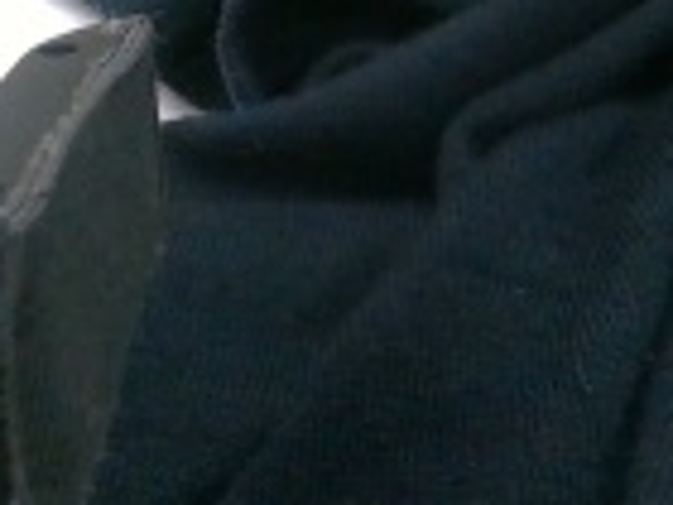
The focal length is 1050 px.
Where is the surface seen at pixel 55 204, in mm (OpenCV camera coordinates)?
(-22, -4, 85)

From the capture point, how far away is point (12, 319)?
0.266 feet

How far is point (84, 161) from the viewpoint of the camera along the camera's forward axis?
0.092 metres

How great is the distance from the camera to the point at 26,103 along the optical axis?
0.095 metres

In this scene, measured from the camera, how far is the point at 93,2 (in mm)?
283

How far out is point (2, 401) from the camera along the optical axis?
0.275 ft

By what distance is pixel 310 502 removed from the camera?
16.3cm

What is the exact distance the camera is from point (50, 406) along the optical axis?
0.089m

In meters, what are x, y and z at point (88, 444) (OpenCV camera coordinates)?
(-0.022, 0.017, 0.097)

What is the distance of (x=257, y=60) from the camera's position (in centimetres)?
24.6

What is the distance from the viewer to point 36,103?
95 mm

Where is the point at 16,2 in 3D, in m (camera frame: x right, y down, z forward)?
(-0.087, -0.069, 0.289)
